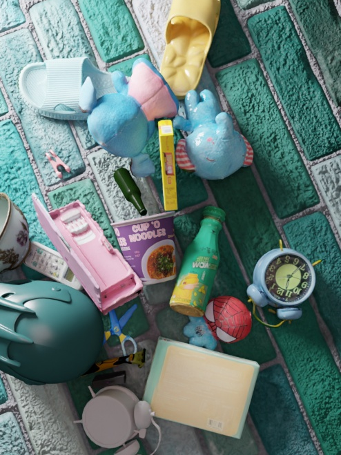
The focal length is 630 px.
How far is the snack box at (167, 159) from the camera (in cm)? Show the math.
Endpoints: (165, 119), (171, 211)
Physical size: about 16.9 cm
Size in pixels = sqrt((171 - 165)^2 + (211 - 119)^2) = 92 px
Depth = focal length * physical size / size in pixels = 630 * 16.9 / 92 = 115.7 cm
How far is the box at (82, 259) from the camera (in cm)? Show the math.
Endpoints: (34, 194), (118, 306)
Physical size: about 25.0 cm
Size in pixels = sqrt((118 - 34)^2 + (306 - 194)^2) = 140 px
Depth = focal length * physical size / size in pixels = 630 * 25.0 / 140 = 112.5 cm
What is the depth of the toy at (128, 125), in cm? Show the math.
Endpoints: (138, 57), (137, 177)
Physical size: about 22.4 cm
Size in pixels = sqrt((138 - 137)^2 + (177 - 57)^2) = 120 px
Depth = focal length * physical size / size in pixels = 630 * 22.4 / 120 = 117.6 cm
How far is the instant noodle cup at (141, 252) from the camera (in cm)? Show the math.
Endpoints: (142, 216), (157, 283)
Physical size: about 12.7 cm
Size in pixels = sqrt((157 - 142)^2 + (283 - 216)^2) = 69 px
Depth = focal length * physical size / size in pixels = 630 * 12.7 / 69 = 116.0 cm
